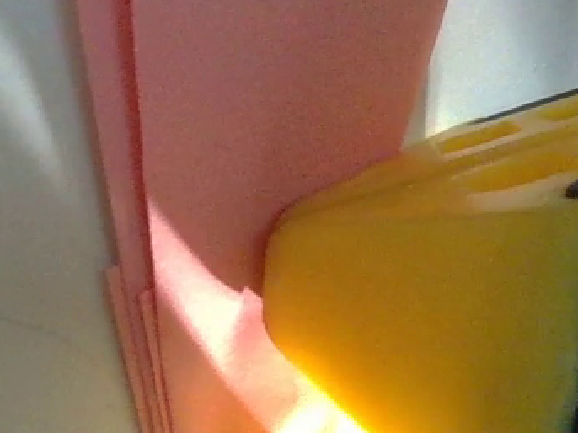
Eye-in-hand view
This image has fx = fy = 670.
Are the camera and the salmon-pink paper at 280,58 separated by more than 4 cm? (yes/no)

yes

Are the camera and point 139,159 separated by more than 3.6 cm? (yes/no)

yes

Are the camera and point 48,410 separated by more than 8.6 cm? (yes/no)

no

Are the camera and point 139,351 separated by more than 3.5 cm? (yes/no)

yes

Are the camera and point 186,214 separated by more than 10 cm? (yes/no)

no

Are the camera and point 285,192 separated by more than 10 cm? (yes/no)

no

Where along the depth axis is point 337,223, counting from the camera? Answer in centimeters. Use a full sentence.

The depth at point 337,223 is 6.9 cm.

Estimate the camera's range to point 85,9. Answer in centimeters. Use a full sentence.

The picture puts point 85,9 at a depth of 6.2 cm.

